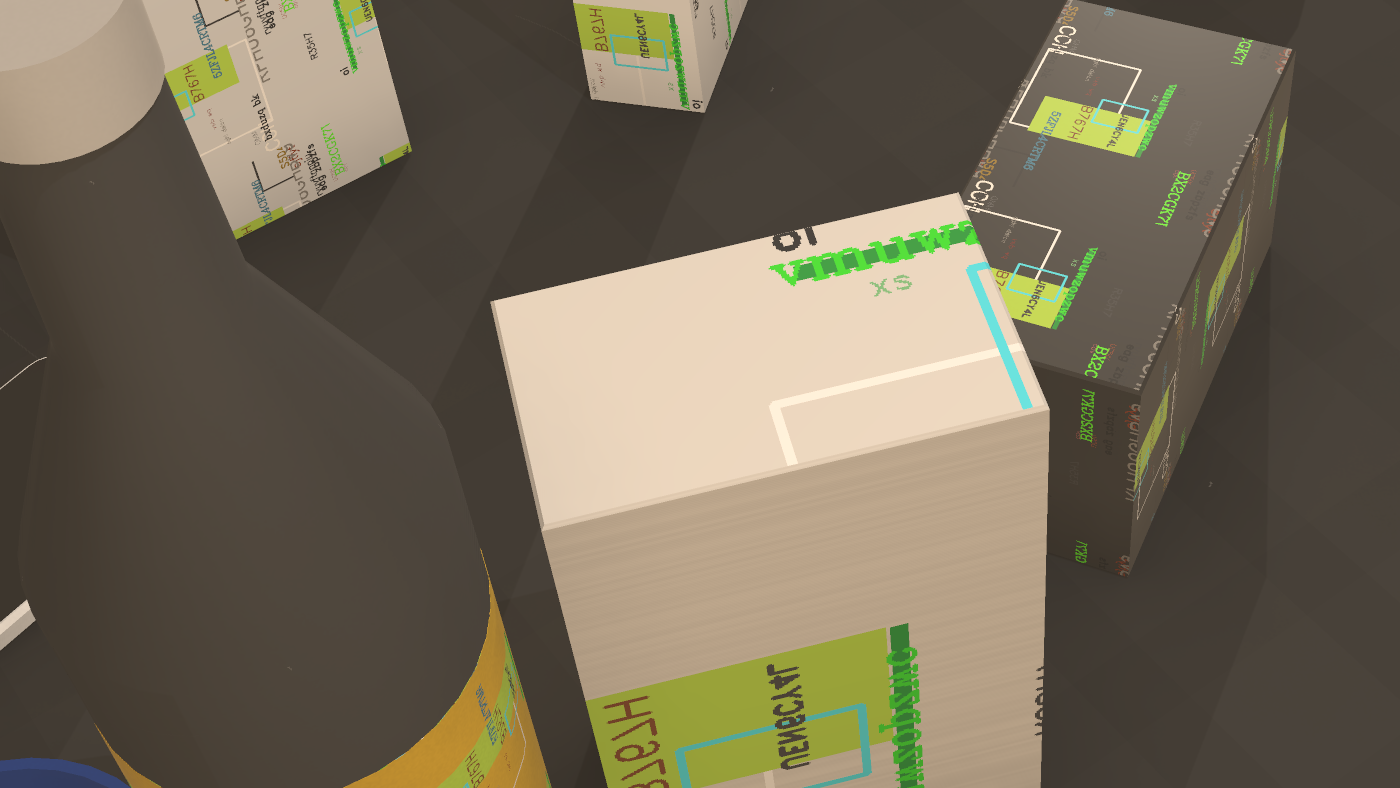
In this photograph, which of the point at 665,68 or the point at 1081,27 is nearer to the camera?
the point at 1081,27

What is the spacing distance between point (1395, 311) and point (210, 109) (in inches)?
13.29

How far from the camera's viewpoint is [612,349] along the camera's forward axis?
45.1 centimetres

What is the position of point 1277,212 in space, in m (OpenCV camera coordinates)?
(0.166, -0.052, 0.670)

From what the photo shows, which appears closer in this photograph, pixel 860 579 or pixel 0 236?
pixel 860 579

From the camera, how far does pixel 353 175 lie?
0.71 meters

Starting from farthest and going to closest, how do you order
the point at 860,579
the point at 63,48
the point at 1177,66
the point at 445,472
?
the point at 1177,66 > the point at 860,579 > the point at 445,472 > the point at 63,48

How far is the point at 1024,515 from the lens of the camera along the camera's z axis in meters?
0.46

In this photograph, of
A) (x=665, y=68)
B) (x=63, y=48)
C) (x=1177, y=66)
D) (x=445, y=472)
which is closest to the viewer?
(x=63, y=48)

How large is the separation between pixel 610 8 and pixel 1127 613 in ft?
0.79

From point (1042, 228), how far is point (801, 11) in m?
0.20

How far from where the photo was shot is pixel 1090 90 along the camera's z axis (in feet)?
1.98

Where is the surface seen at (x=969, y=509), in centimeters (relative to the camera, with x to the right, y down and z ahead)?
(5.2, 2.2, 45.0)

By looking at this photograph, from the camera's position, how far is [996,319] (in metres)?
0.45

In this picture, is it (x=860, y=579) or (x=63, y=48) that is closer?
(x=63, y=48)

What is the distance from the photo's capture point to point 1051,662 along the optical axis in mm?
582

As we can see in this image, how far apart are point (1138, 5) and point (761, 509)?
1.154 feet

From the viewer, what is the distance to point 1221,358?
63.6 centimetres

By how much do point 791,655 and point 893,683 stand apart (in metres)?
0.03

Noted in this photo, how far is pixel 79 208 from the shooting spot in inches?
12.73

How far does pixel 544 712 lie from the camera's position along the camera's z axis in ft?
1.93

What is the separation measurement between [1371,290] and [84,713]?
0.37 m

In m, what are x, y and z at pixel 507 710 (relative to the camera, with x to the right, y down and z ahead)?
(-0.036, 0.060, 0.440)
